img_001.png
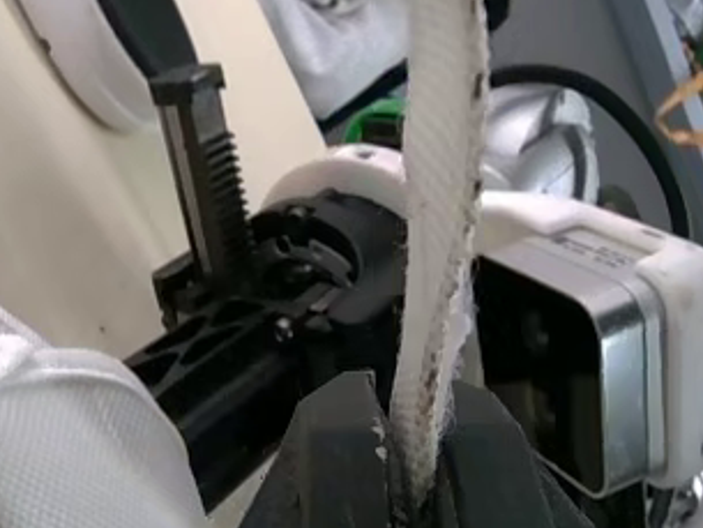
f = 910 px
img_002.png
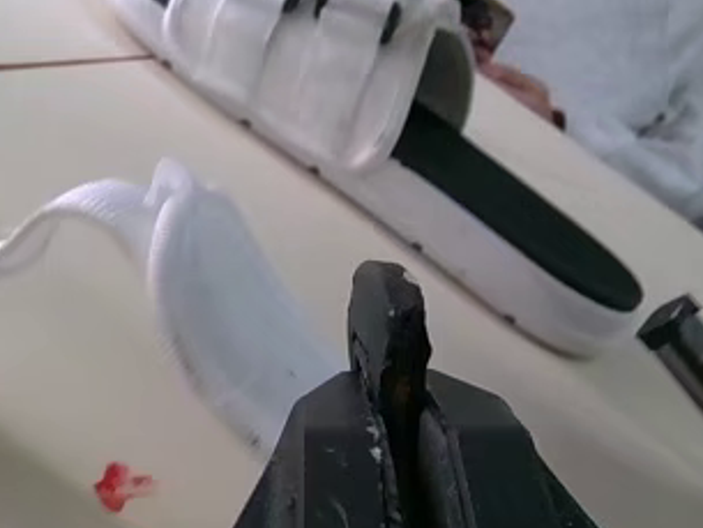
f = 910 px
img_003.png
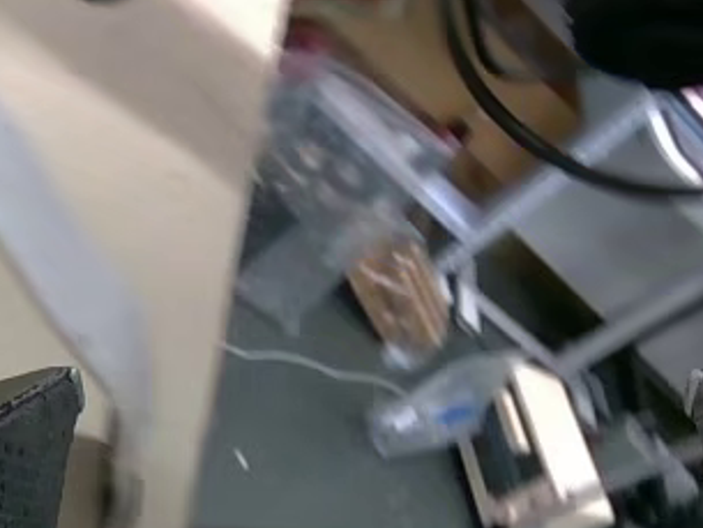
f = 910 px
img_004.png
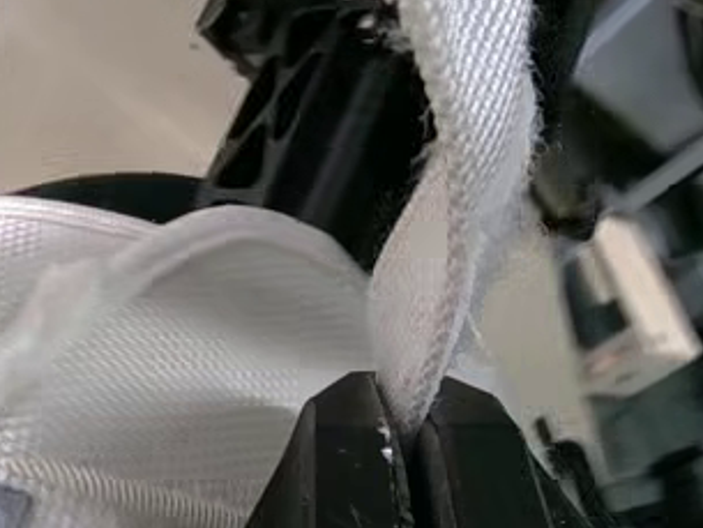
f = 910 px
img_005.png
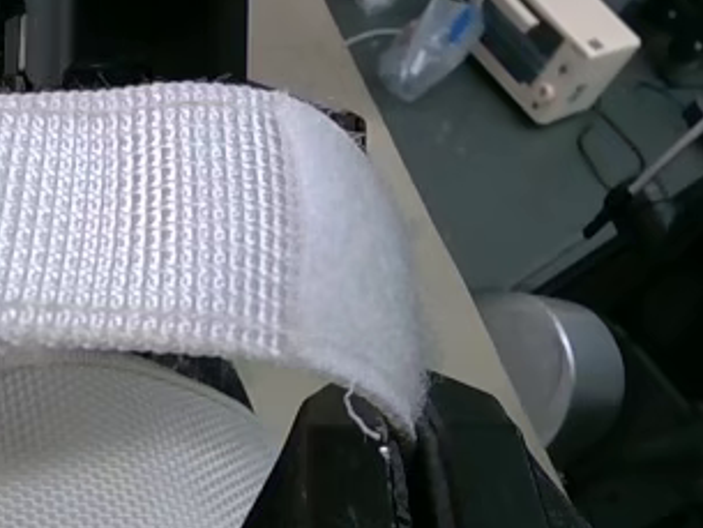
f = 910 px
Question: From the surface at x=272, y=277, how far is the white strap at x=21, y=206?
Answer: 0.8 inches

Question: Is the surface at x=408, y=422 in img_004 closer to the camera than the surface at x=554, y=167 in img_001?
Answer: yes

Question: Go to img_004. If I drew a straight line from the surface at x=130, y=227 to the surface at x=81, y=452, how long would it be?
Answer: 1.6 inches

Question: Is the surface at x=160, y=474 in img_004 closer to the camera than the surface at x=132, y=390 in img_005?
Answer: yes

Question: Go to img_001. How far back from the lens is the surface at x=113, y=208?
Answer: 12.0 inches

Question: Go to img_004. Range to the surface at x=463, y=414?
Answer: 3.1 inches

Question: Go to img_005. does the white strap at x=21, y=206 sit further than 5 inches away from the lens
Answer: no

